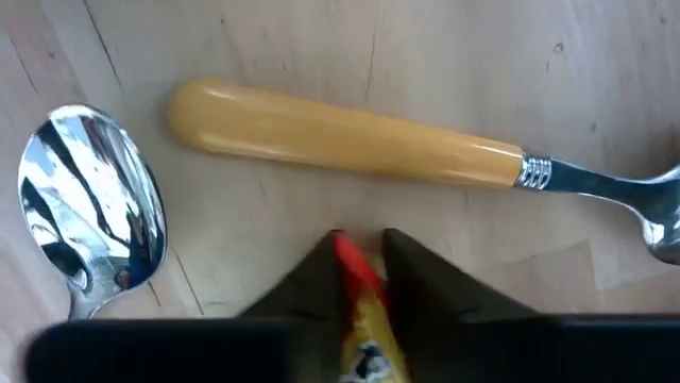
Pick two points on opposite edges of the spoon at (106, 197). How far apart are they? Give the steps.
Actual size: about 3.5 cm
Opposite edges: (31, 232), (153, 176)
Size in the image = sqrt((153 - 31)^2 + (232 - 176)^2) = 134 px
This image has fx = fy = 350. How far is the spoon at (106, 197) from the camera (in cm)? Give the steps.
Distance from the camera = focal length * actual size / size in the image = 350 * 3.5 / 134 = 9.1 cm
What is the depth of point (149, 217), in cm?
9.2
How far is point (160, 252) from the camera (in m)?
0.100
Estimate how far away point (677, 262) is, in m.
0.103
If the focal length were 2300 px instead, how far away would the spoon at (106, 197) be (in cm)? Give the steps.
Distance from the camera = focal length * actual size / size in the image = 2300 * 3.5 / 134 = 60.1 cm
